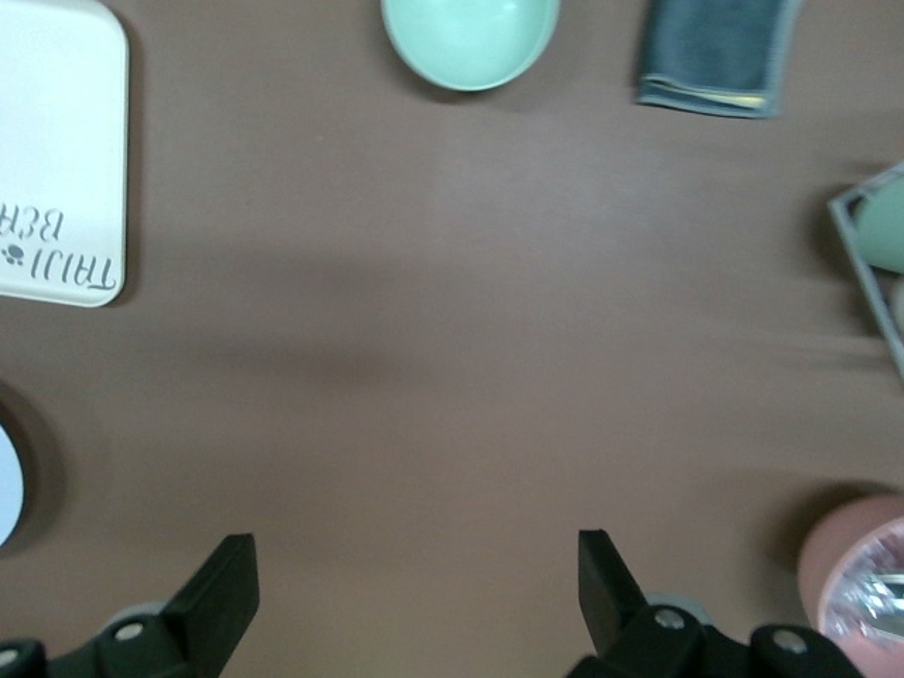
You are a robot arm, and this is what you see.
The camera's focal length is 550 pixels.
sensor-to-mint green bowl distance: 46.8 cm
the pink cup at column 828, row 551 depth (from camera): 51.4 cm
